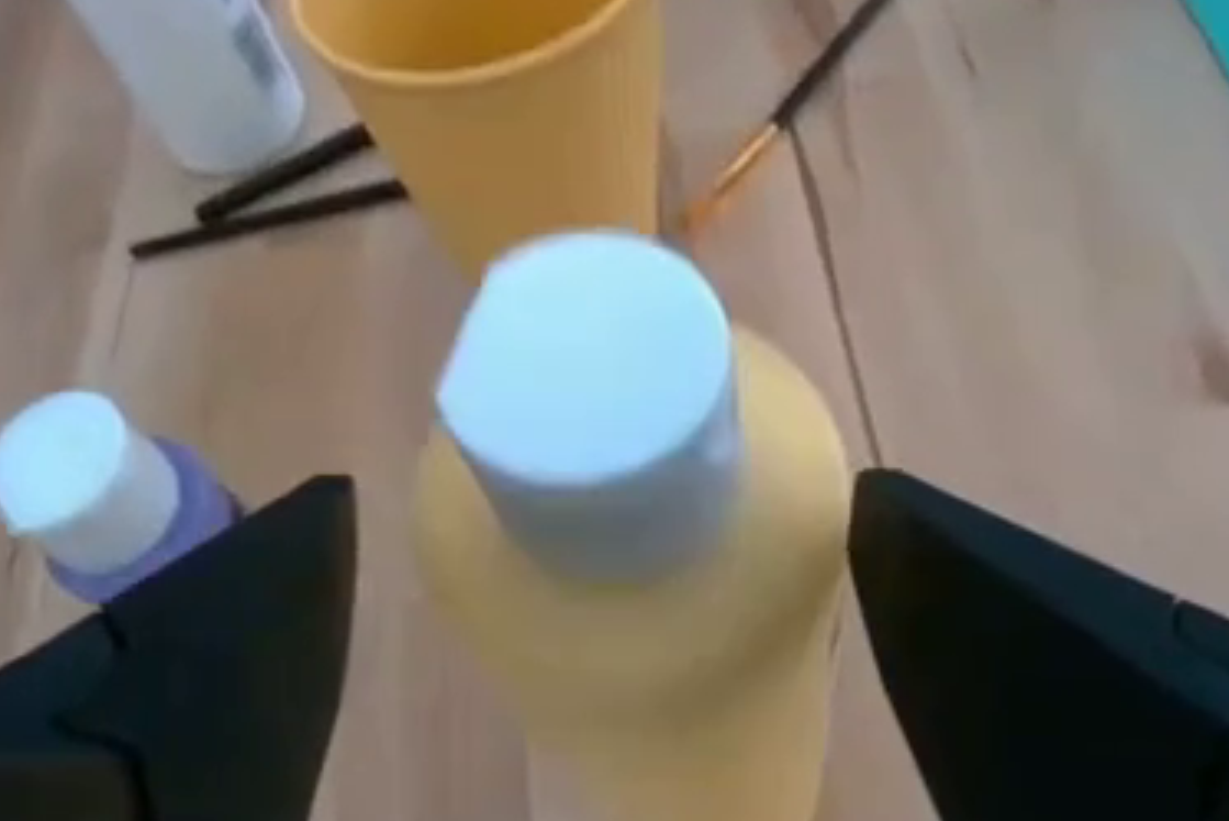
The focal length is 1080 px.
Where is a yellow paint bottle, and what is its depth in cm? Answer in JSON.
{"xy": [634, 469], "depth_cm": 8.7}
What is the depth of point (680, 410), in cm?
8.9
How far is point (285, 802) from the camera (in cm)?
8.3
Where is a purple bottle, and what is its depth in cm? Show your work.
Pixel: (107, 496)
Endpoints: (41, 545), (155, 440)
Size in pixels = √((155 - 41)² + (545 - 440)²) = 155 px
Physical size ≈ 2.5 cm
Depth = focal length × physical size / size in pixels = 1080 × 2.5 / 155 = 17.4 cm
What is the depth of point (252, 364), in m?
0.312
